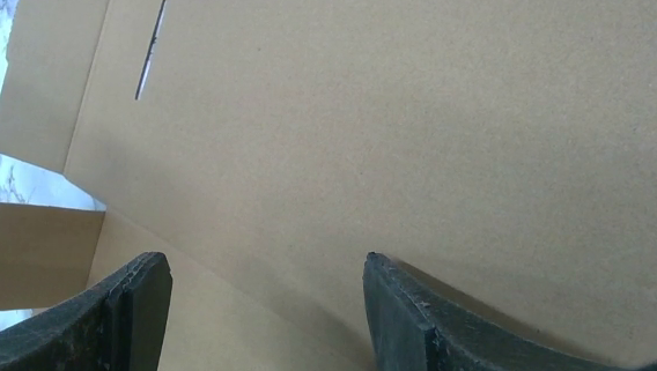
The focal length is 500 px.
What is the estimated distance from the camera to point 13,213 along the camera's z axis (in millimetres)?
229

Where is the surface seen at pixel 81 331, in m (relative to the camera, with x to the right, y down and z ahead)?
(-0.043, 0.026, 0.083)

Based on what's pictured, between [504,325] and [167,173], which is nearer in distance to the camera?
[504,325]

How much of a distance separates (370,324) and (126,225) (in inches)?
6.44

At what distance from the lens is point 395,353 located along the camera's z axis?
0.353ft

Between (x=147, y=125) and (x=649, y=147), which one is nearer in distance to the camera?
(x=649, y=147)

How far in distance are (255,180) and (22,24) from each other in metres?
0.22

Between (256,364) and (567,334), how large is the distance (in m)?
0.10

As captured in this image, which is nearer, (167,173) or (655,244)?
(655,244)

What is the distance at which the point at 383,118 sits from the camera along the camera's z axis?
16.3 centimetres

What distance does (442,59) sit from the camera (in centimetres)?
15.4

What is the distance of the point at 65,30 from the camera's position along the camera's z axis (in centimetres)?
30.2

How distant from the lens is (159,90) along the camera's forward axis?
250 mm

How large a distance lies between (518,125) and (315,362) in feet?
0.31

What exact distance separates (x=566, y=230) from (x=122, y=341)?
105 mm

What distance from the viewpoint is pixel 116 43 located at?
289 millimetres

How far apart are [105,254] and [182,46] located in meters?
0.12

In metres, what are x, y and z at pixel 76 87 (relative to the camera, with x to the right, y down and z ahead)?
(-0.159, -0.062, 0.304)

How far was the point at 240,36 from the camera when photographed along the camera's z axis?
0.709 ft

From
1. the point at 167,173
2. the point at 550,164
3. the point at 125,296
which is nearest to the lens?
the point at 125,296

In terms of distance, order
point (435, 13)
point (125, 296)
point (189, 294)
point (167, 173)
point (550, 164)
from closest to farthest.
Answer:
point (125, 296) < point (550, 164) < point (435, 13) < point (189, 294) < point (167, 173)

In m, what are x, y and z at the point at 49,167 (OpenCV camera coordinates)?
(-0.180, -0.012, 0.309)

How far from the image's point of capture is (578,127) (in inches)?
5.01
